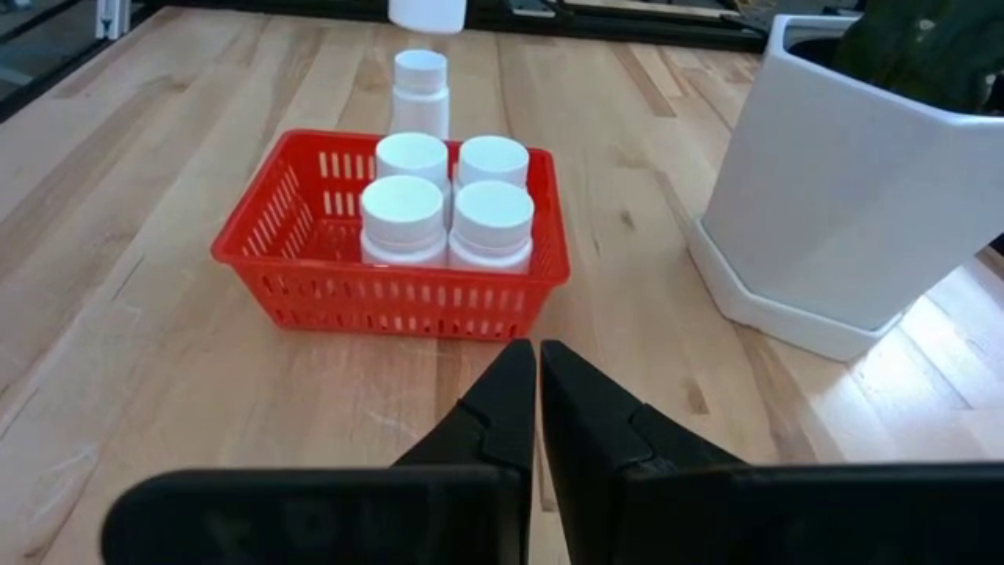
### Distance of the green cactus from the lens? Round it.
around 21 cm

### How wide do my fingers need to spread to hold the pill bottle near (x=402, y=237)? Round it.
around 3 cm

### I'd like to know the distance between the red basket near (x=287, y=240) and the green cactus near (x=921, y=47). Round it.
around 30 cm

